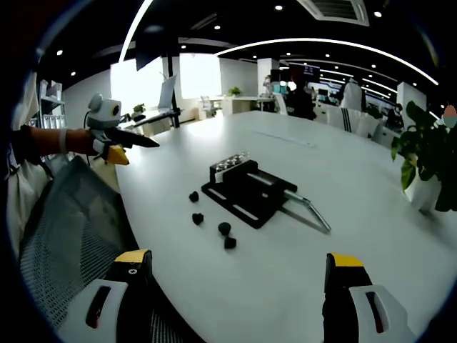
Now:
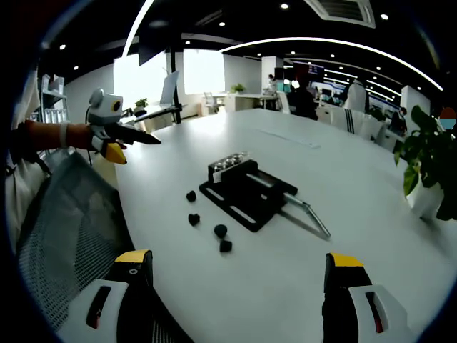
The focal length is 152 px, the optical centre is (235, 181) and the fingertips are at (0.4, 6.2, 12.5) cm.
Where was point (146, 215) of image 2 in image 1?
[150, 216]
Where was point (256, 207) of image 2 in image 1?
[258, 205]
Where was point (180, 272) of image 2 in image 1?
[185, 270]
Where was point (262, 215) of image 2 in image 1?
[264, 212]
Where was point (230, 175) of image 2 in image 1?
[232, 175]
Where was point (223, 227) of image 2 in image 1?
[227, 225]
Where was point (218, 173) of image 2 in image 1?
[219, 173]
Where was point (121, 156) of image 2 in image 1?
[123, 157]
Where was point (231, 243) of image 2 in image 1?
[235, 240]
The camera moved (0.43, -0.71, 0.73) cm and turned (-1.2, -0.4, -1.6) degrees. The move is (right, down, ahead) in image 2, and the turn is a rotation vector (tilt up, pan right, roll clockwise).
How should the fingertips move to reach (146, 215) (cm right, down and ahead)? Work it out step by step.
Same point in image 1: (150, 216)
Lens distortion: too large to triangulate
Estimated depth ≈ 24.1 cm
Right of the camera ≈ -16.4 cm
Down from the camera ≈ 6.1 cm
Offset = (right, down, depth) - fingertips = (-16.4, 6.1, 24.1) - (0.4, 6.2, 12.5) = (-16.8, -0.1, 11.6) cm
Is that point where the fingertips would close? no
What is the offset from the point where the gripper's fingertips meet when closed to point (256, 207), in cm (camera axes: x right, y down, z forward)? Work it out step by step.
Same point in image 1: (258, 205)
Lens distortion: small
With the camera's turn undone = (258, 205) rotated by (1.2, 0.4, 1.6) degrees = (258, 202)
Disparity in y = 202 - 207 = -5 px, too small to triangulate
Estimated depth ≈ 24.5 cm
Right of the camera = (x - centre x) * depth / focal length = (256 - 235) * 24.5 / 152 = 3.4 cm
Down from the camera = (y - centre y) * depth / focal length = (207 - 181) * 24.5 / 152 = 4.2 cm
Offset = (right, down, depth) - fingertips = (3.4, 4.2, 24.5) - (0.4, 6.2, 12.5) = (3.0, -2.0, 12.0) cm
Is that point where the fingertips would close? no
